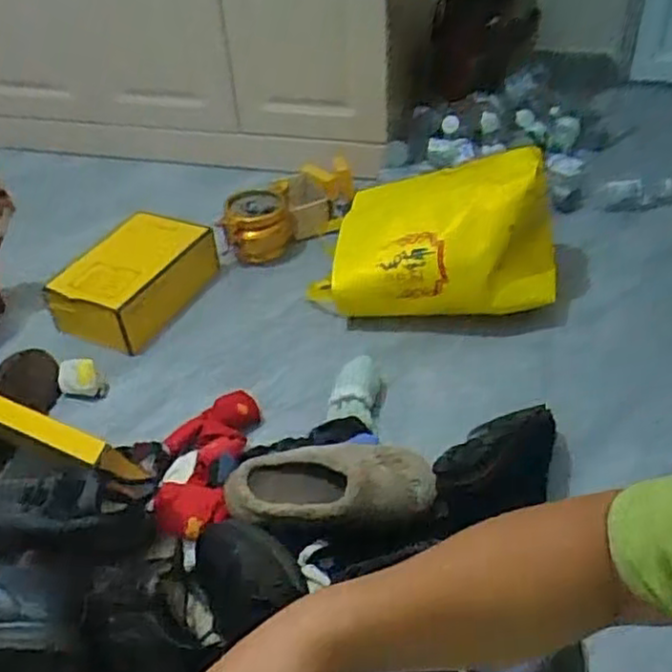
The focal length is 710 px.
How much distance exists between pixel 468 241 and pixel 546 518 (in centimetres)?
77.9

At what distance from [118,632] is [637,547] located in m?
0.53

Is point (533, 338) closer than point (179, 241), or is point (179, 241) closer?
point (533, 338)

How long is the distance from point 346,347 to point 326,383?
0.08m

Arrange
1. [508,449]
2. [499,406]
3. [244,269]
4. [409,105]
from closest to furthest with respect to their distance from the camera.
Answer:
[508,449], [499,406], [244,269], [409,105]

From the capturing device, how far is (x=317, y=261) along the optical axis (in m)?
1.44

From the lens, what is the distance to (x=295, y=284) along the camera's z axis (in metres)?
1.40

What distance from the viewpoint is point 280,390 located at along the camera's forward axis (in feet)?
3.81

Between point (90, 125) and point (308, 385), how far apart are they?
3.492 ft

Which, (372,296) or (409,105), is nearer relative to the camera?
(372,296)

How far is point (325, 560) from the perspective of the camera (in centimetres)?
87.3

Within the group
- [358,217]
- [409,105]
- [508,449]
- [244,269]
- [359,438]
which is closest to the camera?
[508,449]

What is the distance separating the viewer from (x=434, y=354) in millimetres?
1196

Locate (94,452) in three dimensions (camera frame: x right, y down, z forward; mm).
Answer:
(-286, 139, 840)

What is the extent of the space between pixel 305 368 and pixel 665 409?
57.1 cm

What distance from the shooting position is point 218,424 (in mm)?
1053

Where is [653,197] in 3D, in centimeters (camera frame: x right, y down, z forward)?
(67.8, -29.7, 151.2)

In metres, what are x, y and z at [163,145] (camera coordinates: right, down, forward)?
(-0.429, -0.474, 1.763)

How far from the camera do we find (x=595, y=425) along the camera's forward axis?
105.4 cm

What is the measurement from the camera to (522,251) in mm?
1171

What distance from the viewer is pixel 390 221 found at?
1194 mm

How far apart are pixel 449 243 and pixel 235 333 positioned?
1.397 feet

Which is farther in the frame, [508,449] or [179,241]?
[179,241]
